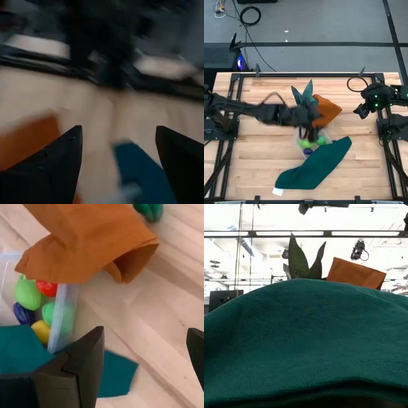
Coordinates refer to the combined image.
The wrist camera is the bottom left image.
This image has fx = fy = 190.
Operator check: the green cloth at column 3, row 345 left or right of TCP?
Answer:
Left
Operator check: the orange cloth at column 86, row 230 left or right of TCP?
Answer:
Left
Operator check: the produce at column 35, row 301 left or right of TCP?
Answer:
Left
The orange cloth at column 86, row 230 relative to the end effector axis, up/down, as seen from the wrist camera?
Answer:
6 centimeters up
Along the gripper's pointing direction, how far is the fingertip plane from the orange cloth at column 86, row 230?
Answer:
7 centimeters
